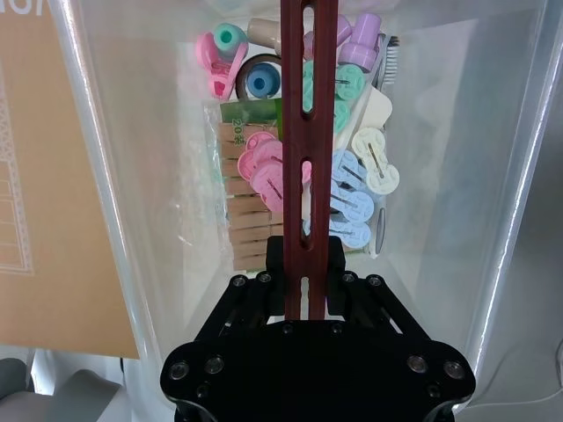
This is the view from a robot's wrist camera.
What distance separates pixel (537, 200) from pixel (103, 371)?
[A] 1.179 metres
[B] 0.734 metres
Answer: A
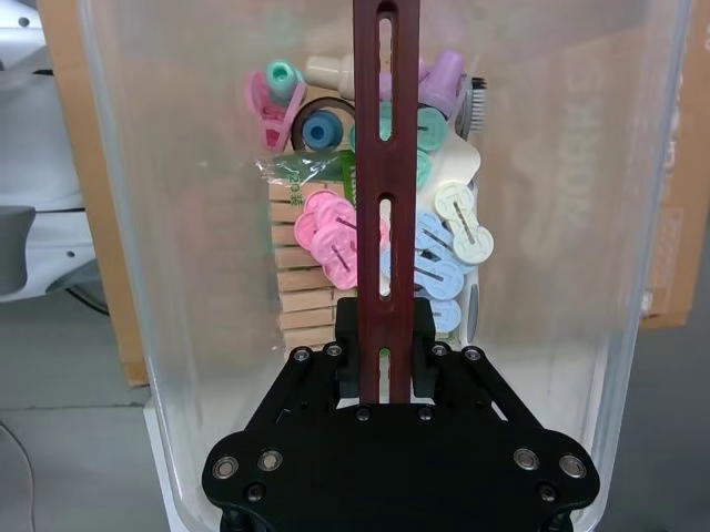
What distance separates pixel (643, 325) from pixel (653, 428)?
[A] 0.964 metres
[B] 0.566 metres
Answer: A
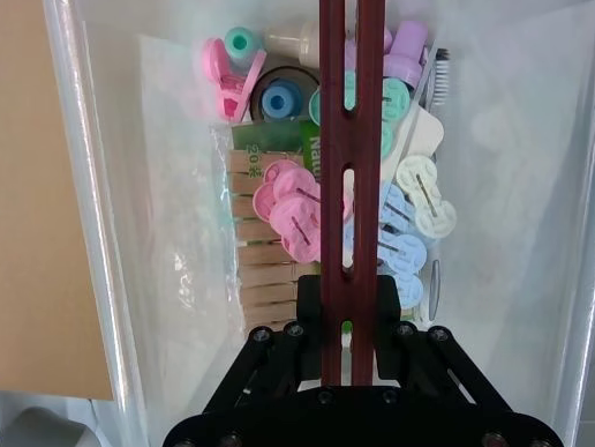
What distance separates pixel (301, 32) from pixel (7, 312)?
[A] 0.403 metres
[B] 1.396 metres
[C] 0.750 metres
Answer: A
